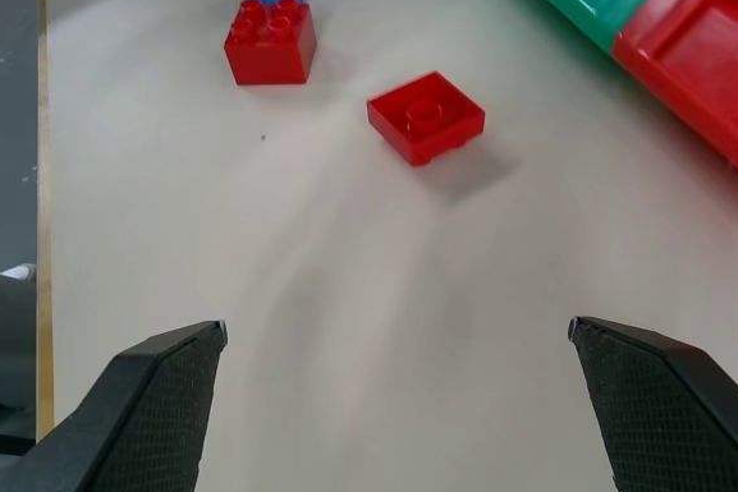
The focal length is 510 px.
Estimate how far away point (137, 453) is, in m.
0.064
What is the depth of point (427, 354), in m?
0.147
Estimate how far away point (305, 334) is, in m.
0.155
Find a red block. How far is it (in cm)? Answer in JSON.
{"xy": [425, 116], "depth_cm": 18.7}
